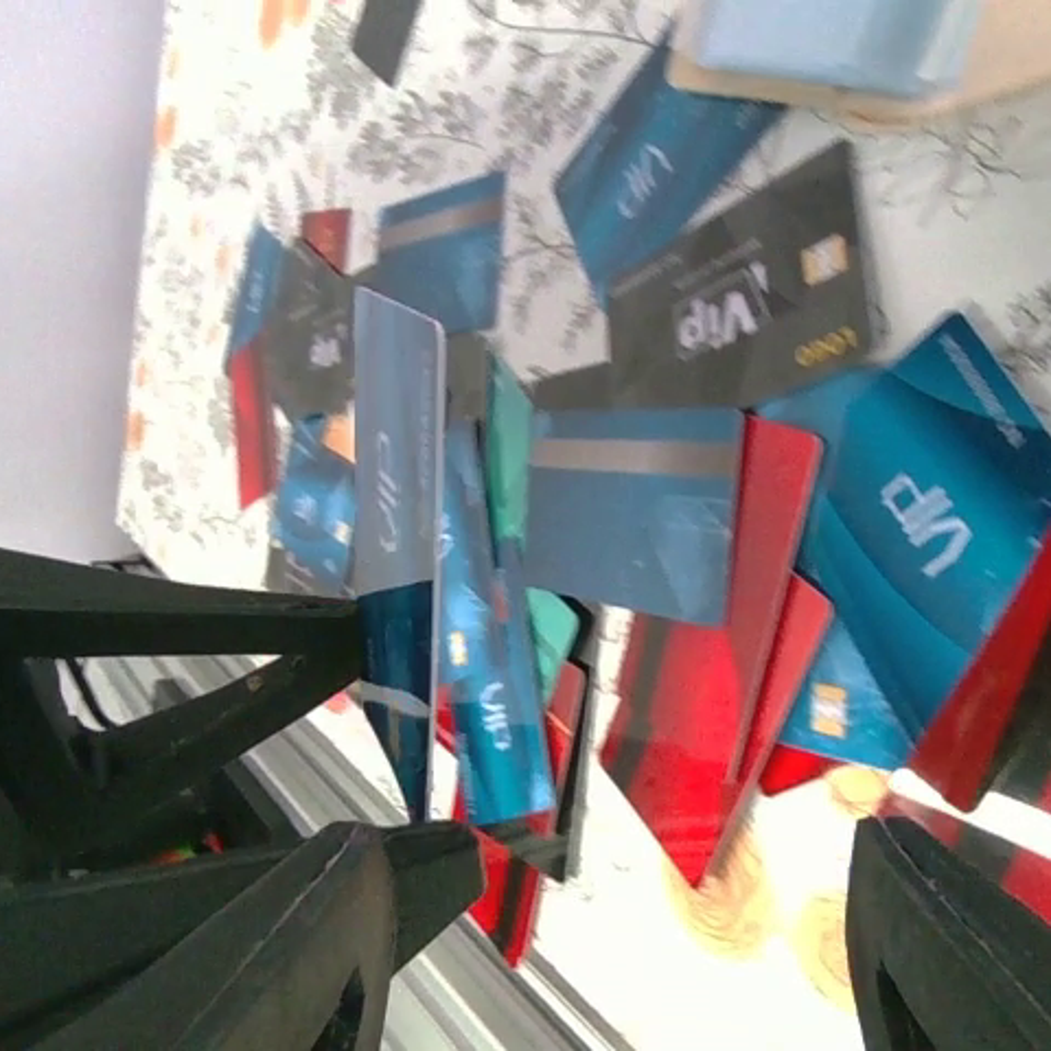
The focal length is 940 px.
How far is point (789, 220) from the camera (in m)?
0.224
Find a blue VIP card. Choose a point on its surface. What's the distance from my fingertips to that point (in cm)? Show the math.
Where the fingertips would meet: pixel (631, 868), depth ≈ 9.5 cm
Blue VIP card: pixel (631, 469), depth ≈ 25.9 cm
Ahead = object depth − fingertip depth = 25.9 − 9.5 = 16.4 cm
Right of the fingertips ≈ 0.3 cm
Down from the fingertips ≈ -5.1 cm
Straight-line distance = √(ahead² + right² + down²) = √(16.4² + 0.3² + (-5.1)²) = 17.2 cm
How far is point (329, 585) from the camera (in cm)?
40.5
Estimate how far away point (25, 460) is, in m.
0.675
